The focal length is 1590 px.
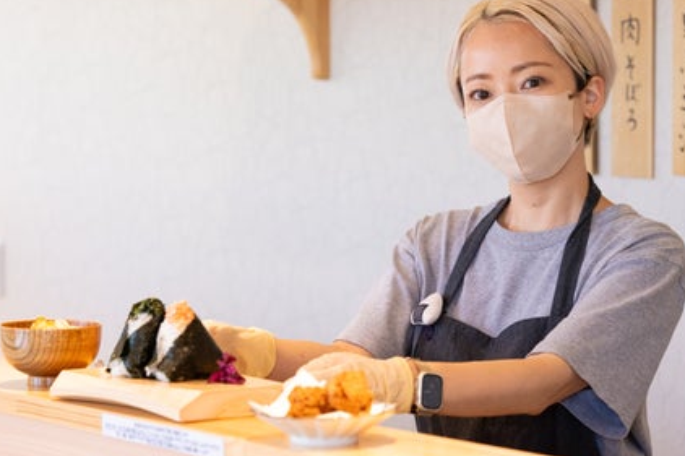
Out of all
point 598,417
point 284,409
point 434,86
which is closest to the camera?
point 284,409

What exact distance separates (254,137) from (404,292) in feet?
5.93

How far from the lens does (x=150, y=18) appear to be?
4490 mm

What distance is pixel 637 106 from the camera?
3481 mm

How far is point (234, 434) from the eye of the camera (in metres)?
1.89

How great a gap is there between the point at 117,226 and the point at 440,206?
119cm

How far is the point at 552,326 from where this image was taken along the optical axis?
2343mm

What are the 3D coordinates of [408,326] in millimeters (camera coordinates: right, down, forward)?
(105, 157, 2537)

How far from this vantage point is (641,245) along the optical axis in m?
2.30

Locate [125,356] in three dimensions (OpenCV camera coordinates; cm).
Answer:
(-28, 16, 207)

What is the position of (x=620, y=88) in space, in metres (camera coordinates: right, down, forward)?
(0.62, -0.31, 3.50)

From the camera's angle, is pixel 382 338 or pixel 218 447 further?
pixel 382 338

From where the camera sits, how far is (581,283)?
2348 mm

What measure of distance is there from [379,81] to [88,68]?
109 cm

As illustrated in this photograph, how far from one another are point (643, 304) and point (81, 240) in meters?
2.79

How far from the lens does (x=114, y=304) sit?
15.4 feet

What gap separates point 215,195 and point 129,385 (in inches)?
94.4

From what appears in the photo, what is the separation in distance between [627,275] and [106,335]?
2.76m

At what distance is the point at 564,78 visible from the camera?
7.81 ft

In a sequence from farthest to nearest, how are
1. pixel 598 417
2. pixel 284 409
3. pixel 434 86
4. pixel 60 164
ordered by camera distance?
1. pixel 60 164
2. pixel 434 86
3. pixel 598 417
4. pixel 284 409

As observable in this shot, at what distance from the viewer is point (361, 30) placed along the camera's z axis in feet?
13.1

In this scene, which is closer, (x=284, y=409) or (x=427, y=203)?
(x=284, y=409)

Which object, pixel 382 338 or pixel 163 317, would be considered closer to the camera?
pixel 163 317
